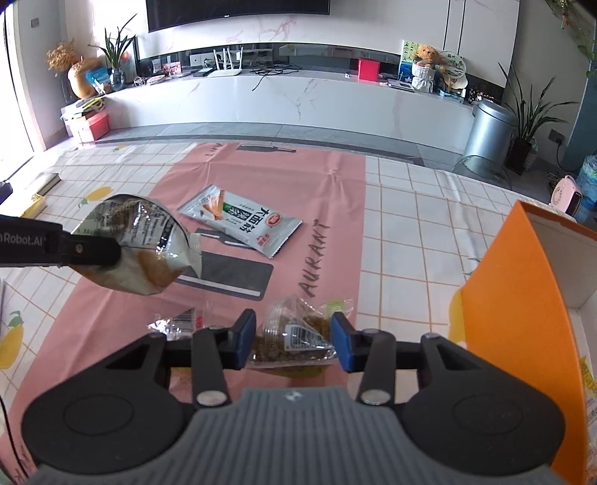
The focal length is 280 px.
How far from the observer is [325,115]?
1.46 m

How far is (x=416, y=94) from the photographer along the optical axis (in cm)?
125.6

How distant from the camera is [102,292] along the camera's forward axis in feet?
0.78

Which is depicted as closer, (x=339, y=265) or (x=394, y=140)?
(x=339, y=265)

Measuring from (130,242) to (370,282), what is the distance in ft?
0.68

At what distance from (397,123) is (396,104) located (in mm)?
115

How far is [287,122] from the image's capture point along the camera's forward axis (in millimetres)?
1520

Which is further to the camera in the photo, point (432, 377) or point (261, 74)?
point (261, 74)

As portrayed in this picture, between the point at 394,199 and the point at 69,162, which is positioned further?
the point at 69,162

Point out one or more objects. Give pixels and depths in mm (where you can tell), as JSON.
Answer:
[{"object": "open orange box", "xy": [522, 298], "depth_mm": 140}, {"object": "small clear wrapper", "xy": [175, 324]}]

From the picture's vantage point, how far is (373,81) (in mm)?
1361

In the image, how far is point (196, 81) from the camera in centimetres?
138.9

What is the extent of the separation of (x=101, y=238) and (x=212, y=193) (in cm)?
21.6

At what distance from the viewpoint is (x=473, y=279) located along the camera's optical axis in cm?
22.6

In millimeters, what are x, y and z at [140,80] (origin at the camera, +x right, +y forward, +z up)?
(-1102, 1496, 1220)

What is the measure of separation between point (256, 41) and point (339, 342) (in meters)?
1.88

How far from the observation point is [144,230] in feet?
0.52

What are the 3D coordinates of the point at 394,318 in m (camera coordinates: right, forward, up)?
(0.087, 0.230, -0.059)
